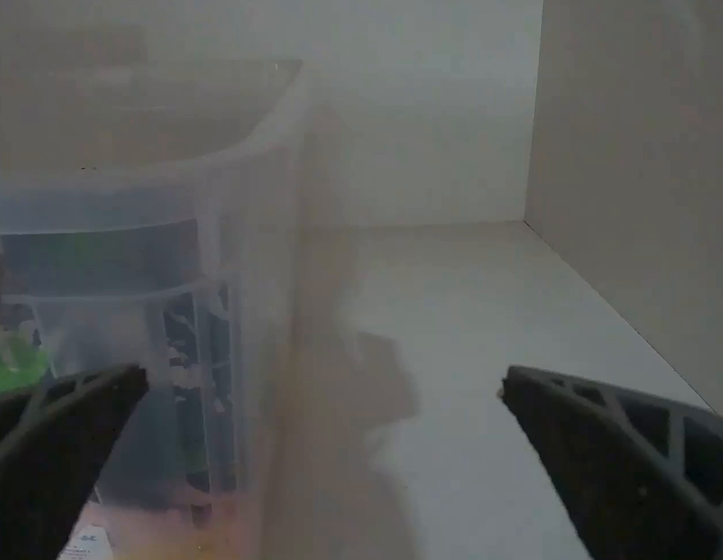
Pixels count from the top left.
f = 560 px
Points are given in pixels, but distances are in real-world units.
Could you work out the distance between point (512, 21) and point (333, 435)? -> Approx. 518mm
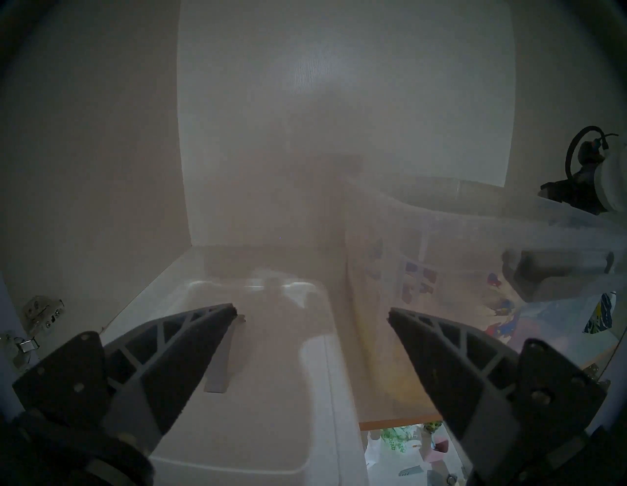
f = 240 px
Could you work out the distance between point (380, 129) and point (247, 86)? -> Approx. 353mm
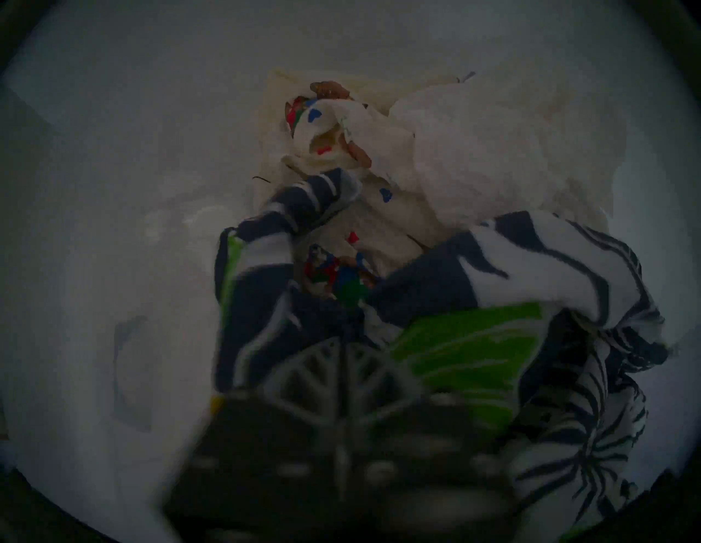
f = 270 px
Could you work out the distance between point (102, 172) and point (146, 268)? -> Approx. 252mm
